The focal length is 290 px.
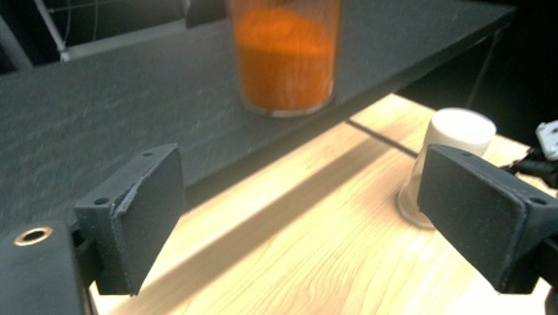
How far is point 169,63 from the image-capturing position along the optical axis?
0.706 feet

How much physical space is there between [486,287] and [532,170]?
0.156 m

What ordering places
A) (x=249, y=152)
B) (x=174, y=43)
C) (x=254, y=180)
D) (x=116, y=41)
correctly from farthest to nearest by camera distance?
1. (x=116, y=41)
2. (x=254, y=180)
3. (x=174, y=43)
4. (x=249, y=152)

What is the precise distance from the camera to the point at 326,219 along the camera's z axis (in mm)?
335

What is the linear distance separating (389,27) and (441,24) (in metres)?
0.048

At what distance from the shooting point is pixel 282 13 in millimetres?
118

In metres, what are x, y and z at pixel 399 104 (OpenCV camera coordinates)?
(0.223, -0.099, 0.534)

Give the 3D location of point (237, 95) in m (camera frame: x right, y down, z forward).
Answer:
(-0.025, -0.037, 0.172)

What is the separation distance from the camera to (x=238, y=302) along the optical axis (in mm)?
265

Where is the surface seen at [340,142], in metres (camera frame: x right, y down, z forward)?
(0.096, -0.023, 0.447)

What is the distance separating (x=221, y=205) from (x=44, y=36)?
194.6 centimetres

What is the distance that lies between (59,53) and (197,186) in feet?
7.043

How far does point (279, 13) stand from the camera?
0.118 m

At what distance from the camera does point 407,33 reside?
239 mm

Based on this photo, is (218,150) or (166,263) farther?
(166,263)

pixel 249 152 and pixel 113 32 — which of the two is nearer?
pixel 249 152

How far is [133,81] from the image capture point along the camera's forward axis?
0.635 ft

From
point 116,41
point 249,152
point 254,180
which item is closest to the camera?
point 249,152

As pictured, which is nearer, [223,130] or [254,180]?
[223,130]

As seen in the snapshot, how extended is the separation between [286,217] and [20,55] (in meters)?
2.036

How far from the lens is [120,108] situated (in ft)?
0.546

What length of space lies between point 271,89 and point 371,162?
305mm

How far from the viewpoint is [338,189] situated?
1.222 feet
